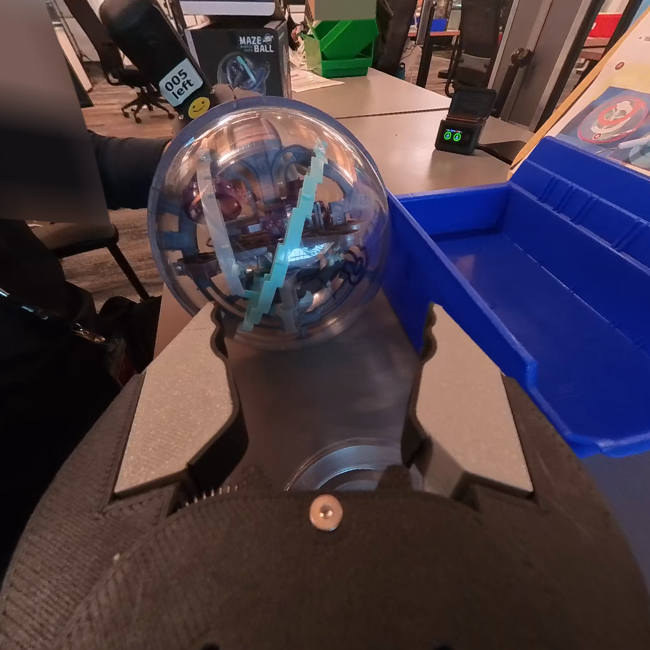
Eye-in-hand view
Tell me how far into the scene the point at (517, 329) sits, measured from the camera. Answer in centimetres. 24.9 centimetres
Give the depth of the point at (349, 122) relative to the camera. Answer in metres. 0.678 metres
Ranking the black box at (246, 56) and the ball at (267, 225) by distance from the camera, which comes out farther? the black box
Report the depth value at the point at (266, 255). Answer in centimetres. 14.1 centimetres
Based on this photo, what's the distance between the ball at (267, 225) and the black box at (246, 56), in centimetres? 62.4 centimetres
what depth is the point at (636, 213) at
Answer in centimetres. 22.5 centimetres
